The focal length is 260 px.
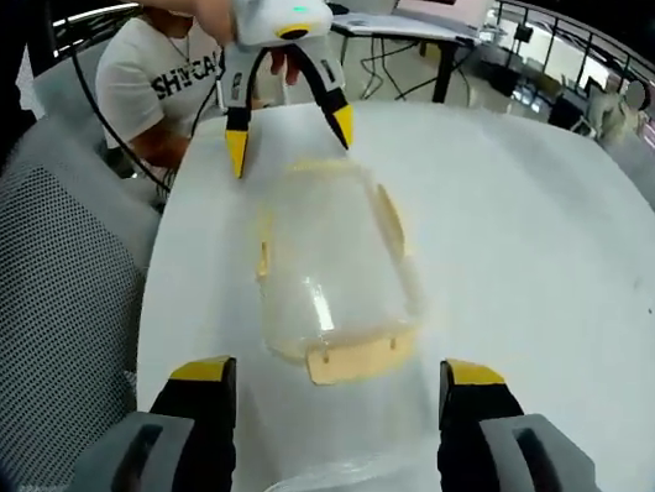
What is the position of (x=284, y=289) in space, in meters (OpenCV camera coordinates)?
(-0.030, 0.031, 0.184)

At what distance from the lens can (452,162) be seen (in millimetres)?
290

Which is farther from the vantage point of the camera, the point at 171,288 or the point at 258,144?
the point at 258,144

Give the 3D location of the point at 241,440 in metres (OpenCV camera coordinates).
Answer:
(-0.052, 0.117, 0.120)

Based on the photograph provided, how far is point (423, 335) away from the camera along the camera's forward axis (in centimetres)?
16.2

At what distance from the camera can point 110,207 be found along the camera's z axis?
0.18 meters

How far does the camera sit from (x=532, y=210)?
0.24m

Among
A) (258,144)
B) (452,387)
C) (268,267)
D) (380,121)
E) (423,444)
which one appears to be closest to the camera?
(452,387)

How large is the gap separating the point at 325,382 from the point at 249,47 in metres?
0.26

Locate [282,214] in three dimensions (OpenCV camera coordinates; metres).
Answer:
(-0.040, -0.028, 0.229)

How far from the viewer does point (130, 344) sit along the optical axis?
165 mm

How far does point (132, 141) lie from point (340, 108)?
487mm

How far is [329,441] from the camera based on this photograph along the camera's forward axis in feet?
0.40

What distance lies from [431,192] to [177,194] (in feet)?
0.89

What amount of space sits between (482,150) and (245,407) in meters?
0.41

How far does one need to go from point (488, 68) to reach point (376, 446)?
17.117 ft

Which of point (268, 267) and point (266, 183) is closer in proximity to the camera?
point (268, 267)

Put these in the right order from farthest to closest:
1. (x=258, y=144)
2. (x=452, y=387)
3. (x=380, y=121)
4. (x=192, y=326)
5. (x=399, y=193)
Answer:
(x=380, y=121), (x=258, y=144), (x=399, y=193), (x=192, y=326), (x=452, y=387)

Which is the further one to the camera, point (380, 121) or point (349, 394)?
point (380, 121)

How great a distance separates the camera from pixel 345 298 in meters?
0.18

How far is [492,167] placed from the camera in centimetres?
29.1

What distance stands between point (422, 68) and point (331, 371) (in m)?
4.40

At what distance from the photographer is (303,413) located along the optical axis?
13.3cm
